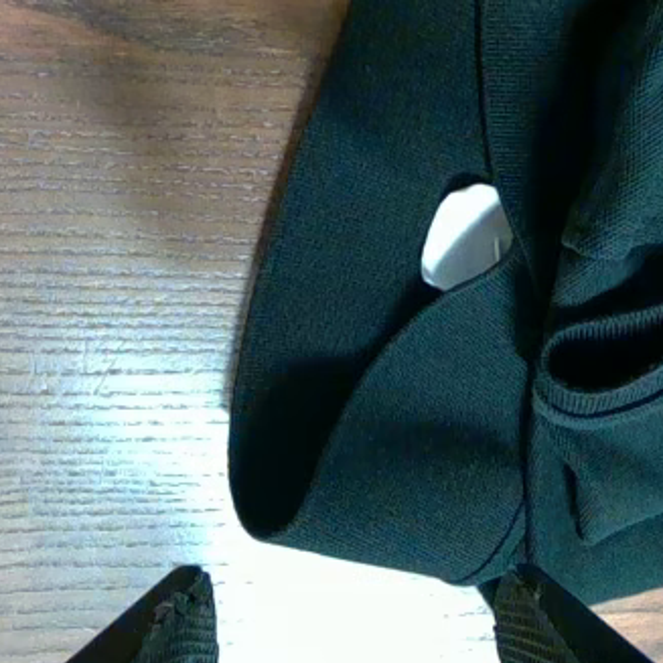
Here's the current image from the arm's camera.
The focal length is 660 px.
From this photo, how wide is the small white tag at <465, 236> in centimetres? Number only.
2.3
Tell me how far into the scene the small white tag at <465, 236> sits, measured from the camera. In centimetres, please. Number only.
16.6
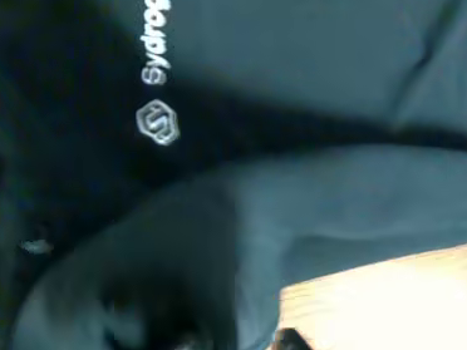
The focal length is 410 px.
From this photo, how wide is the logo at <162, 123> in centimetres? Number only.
2.3
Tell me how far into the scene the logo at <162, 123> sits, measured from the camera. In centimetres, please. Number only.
21.8
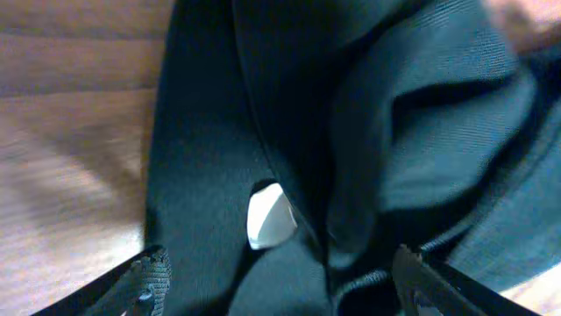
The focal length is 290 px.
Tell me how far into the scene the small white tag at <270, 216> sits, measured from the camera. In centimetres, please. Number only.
11.7
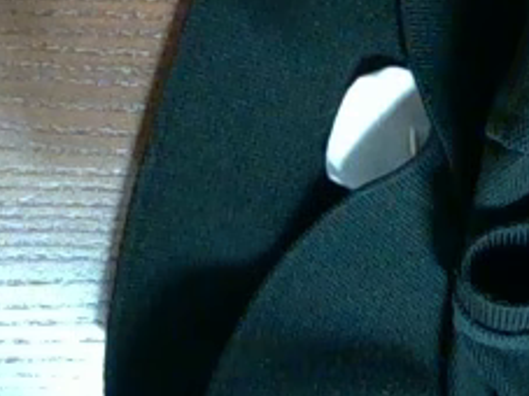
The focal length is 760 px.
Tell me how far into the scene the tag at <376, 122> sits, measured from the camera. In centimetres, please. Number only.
16.6
